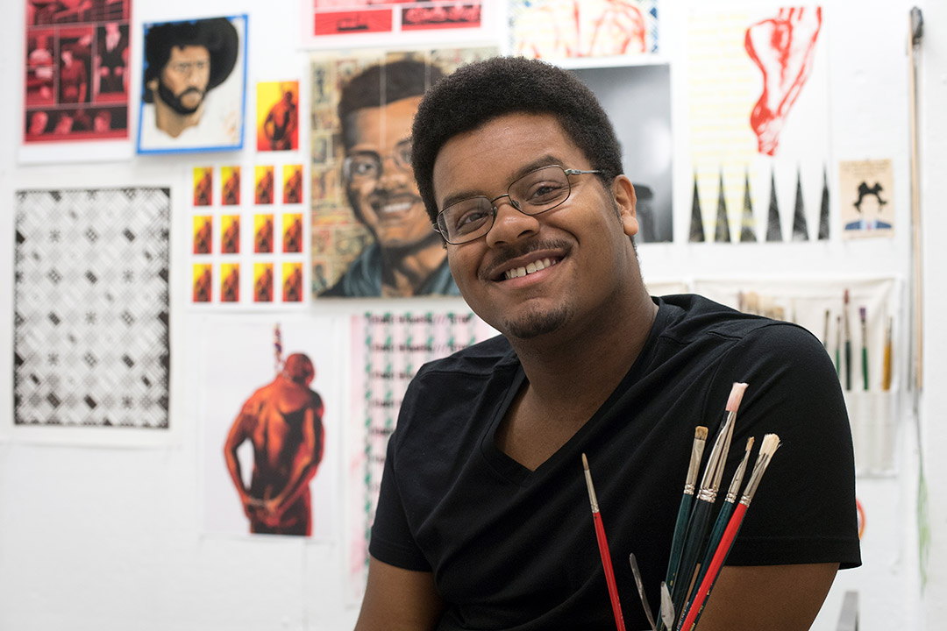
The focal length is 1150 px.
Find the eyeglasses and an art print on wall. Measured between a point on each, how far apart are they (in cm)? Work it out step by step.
Eyeglasses: pixel (519, 194), depth: about 92.4 cm
Art print on wall: pixel (374, 175), depth: about 150.8 cm
Difference in the image plane: about 18.9 cm
Depth difference = 150.8 - 92.4 = 58.4 cm
Straight-line distance = sqrt(difference in the image plane^2 + depth difference^2) = sqrt(18.9^2 + 58.4^2) = 61.4 cm
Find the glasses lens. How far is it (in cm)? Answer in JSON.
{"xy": [541, 189], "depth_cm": 92.5}
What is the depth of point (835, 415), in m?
0.82
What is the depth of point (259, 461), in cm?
153.6
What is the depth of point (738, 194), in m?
1.42
